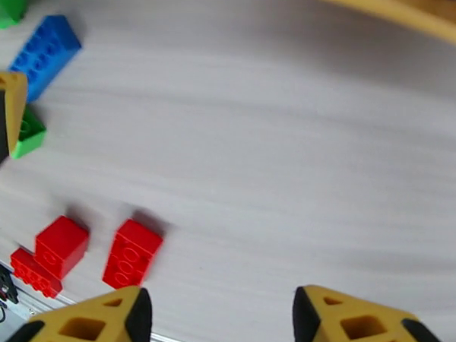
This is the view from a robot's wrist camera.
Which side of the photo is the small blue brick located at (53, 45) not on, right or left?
right
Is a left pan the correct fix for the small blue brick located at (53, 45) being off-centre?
yes
